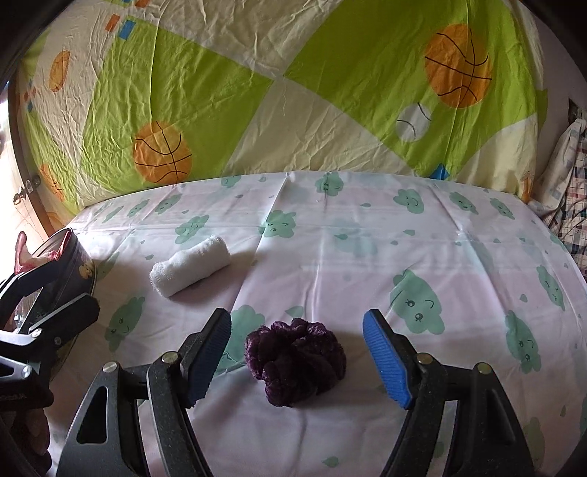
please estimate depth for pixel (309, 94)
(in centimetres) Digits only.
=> 27.8
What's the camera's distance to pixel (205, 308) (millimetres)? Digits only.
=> 177
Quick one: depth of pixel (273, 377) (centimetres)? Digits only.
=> 10.3
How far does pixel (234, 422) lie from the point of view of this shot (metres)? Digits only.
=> 0.106
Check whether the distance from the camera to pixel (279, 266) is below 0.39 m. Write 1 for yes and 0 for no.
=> 1
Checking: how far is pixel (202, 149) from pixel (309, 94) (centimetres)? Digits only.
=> 20.7
